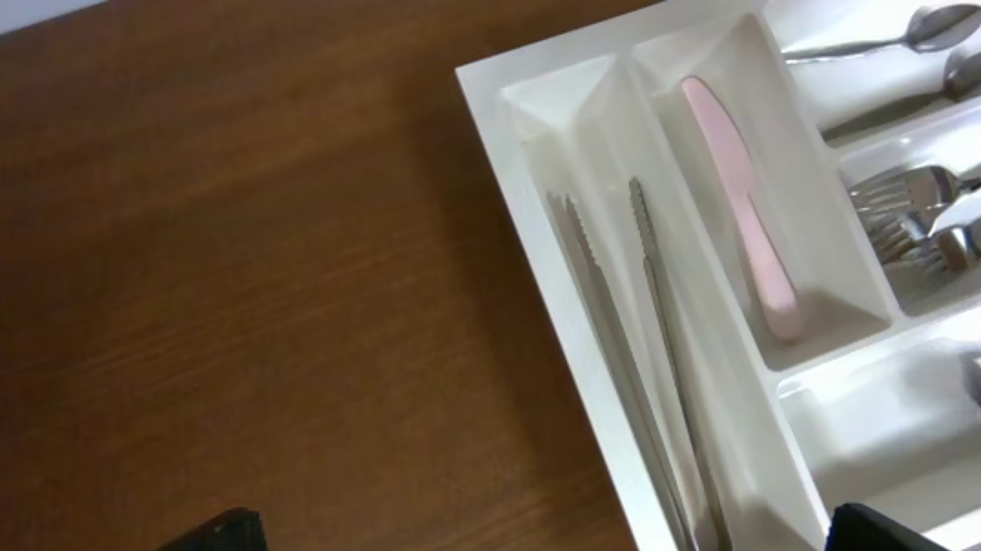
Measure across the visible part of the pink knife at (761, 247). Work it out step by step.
True size: about 17.1 cm
Opposite edges: (701, 81), (794, 339)
Apparent size = sqrt((794 - 701)^2 + (339 - 81)^2) = 274 px
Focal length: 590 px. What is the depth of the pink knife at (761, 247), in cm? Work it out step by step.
Depth = focal length * true size / apparent size = 590 * 17.1 / 274 = 36.8 cm
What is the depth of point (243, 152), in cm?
36.9
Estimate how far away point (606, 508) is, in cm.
34.4
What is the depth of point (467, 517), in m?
0.34
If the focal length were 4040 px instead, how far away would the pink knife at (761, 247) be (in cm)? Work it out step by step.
Depth = focal length * true size / apparent size = 4040 * 17.1 / 274 = 252.1 cm
